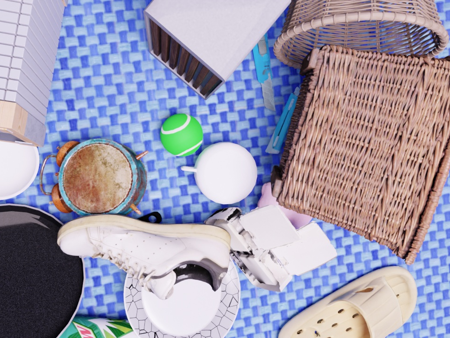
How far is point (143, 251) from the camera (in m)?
0.55
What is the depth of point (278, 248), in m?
0.60
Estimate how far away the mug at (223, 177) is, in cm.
66.4
